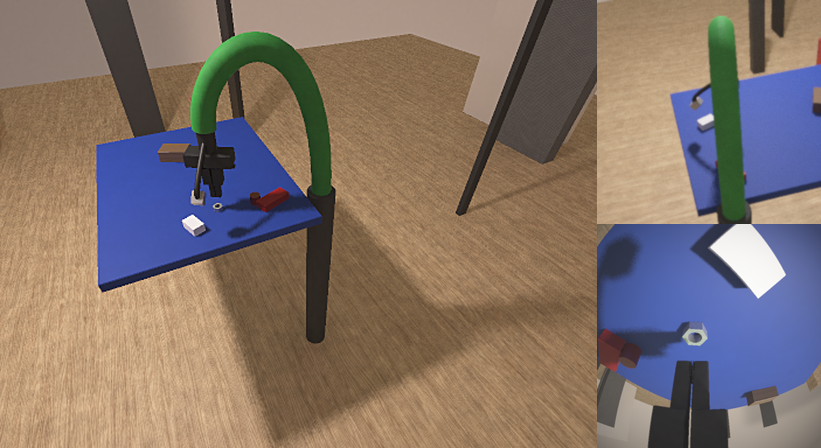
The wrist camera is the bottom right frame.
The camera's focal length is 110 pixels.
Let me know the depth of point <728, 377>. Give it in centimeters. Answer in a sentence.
The depth of point <728, 377> is 24.1 cm.
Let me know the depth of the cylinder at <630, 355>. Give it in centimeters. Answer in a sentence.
The depth of the cylinder at <630, 355> is 13.5 cm.
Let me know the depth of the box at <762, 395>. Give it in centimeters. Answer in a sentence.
The depth of the box at <762, 395> is 31.4 cm.
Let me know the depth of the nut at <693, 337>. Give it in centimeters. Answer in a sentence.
The depth of the nut at <693, 337> is 14.2 cm.
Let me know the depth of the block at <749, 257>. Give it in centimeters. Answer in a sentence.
The depth of the block at <749, 257> is 6.5 cm.
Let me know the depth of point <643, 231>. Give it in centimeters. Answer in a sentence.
The depth of point <643, 231> is 5.7 cm.
